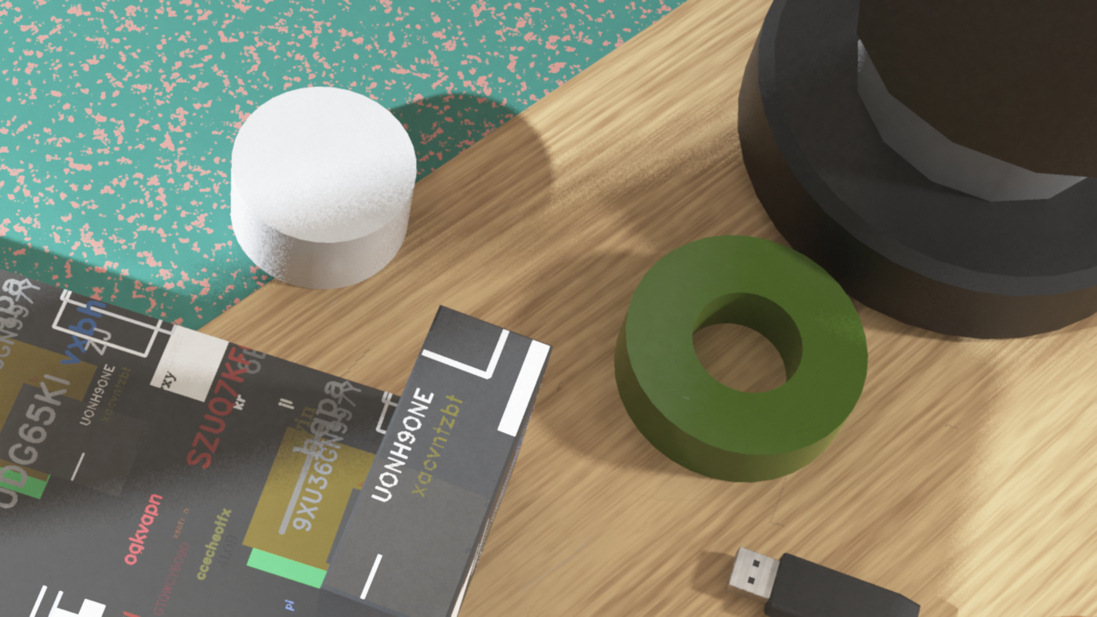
From the lens, the cap at <321, 187> is about 570 mm away.
Between the point at <176, 555> and the point at <826, 22>, the nearer to the camera turns out to be the point at <176, 555>.
distance from the plug at <811, 589> to the point at <1070, 362> is roughly 118 mm
The segment joining the cap at <321, 187> and the point at <472, 587> has a length of 119 mm.
distance from the point at <176, 555> to the point at <1054, 279> is roughly 258 mm
